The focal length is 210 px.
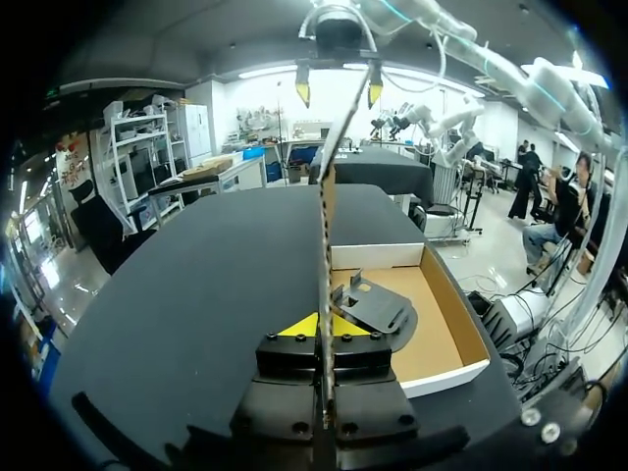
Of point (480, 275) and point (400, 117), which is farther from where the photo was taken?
point (480, 275)

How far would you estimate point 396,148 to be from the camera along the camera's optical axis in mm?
3742

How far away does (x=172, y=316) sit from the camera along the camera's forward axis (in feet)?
0.732

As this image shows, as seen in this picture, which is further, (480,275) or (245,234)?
(480,275)

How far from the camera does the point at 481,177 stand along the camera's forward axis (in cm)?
152.1

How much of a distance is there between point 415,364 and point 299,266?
8.58 inches

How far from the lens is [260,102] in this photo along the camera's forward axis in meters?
3.734

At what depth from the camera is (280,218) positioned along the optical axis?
0.483 meters

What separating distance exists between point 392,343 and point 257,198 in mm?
573

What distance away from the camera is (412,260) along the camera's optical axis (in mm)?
301

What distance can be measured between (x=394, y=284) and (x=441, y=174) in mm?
1822

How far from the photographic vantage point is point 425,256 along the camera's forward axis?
0.287 meters

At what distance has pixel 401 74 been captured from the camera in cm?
319.2

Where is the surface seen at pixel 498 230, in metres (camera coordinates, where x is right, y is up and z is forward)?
(2.230, 0.158, 1.910)

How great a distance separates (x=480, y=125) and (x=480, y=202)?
258.5cm

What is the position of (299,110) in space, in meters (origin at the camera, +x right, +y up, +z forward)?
(-0.511, 2.924, 3.880)

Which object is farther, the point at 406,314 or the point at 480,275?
the point at 480,275

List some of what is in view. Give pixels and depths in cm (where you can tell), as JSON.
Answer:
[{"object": "stand", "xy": [375, 307], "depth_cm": 22.1}, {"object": "lid", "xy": [324, 226]}]
